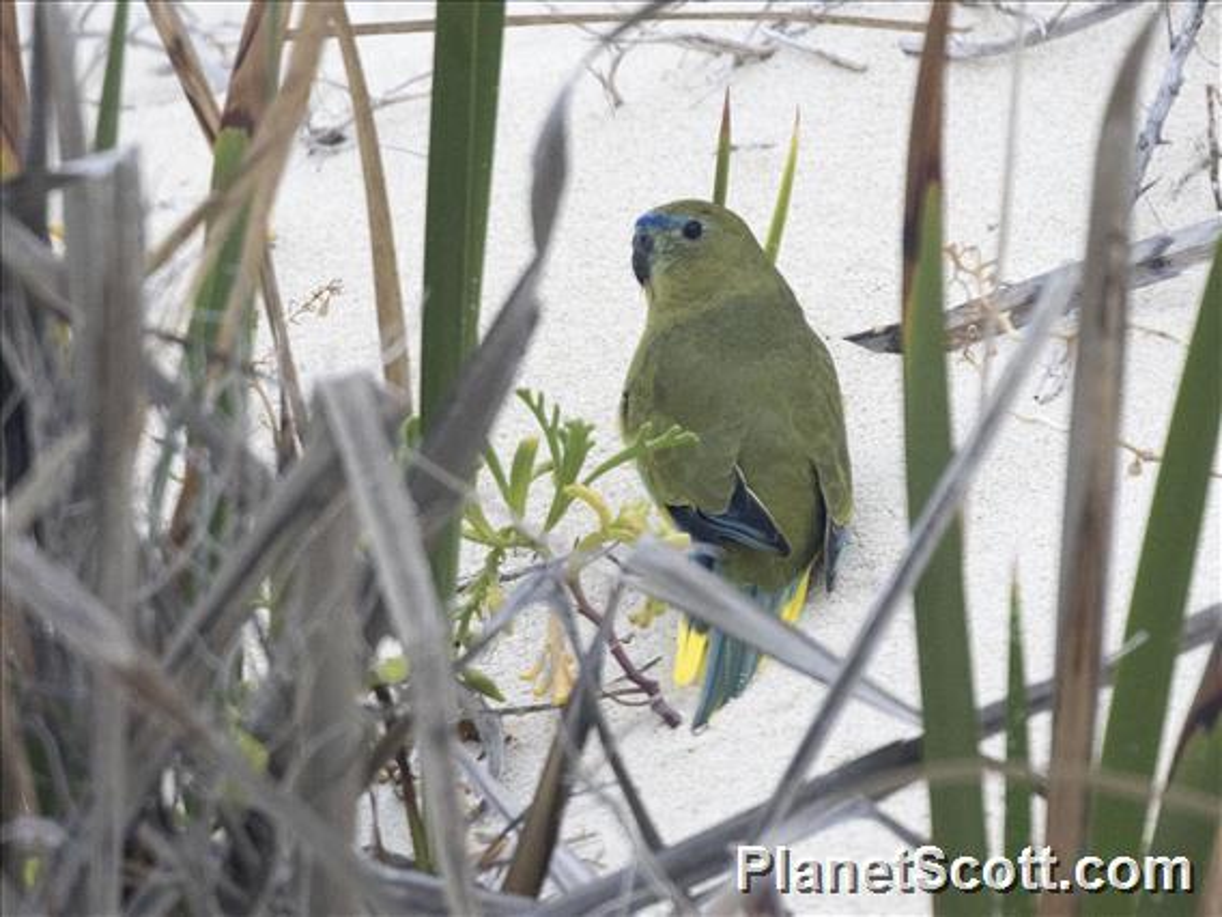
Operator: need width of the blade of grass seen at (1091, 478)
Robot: 1.3 centimeters.
